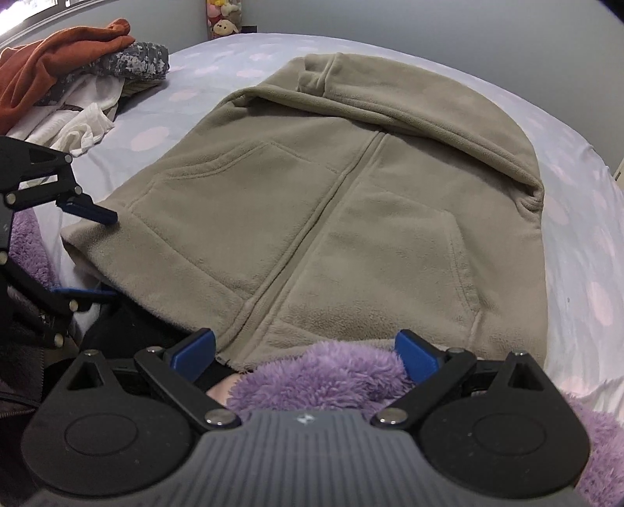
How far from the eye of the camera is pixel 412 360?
0.339ft

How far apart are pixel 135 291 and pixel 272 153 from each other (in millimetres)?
213

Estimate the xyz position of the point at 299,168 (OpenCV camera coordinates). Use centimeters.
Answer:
(-1.1, -10.3, 30.7)

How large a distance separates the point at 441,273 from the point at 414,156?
19.6 centimetres

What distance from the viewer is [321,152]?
0.330 m

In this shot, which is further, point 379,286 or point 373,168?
point 373,168

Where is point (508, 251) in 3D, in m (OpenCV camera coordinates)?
(0.217, -0.012, 0.263)

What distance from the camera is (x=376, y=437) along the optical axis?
5.1 cm

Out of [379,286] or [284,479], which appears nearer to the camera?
[284,479]

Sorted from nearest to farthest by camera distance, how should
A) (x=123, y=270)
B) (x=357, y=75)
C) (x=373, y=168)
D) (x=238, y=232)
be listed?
(x=123, y=270) → (x=238, y=232) → (x=373, y=168) → (x=357, y=75)

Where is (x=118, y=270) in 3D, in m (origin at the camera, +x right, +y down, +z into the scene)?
(-0.145, 0.006, 0.186)

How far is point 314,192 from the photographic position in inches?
11.29

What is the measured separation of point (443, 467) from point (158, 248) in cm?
22.5

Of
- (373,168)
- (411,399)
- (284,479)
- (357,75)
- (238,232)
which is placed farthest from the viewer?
(357,75)

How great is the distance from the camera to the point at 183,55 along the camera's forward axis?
0.782 metres

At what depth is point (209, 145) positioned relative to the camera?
0.336m

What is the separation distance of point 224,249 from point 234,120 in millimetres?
258

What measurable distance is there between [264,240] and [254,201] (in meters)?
0.050

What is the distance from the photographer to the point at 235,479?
4.1 cm

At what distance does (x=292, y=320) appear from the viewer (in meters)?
0.201

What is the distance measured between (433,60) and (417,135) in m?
1.587

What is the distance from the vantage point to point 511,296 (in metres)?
0.225

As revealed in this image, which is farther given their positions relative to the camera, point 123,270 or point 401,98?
point 401,98
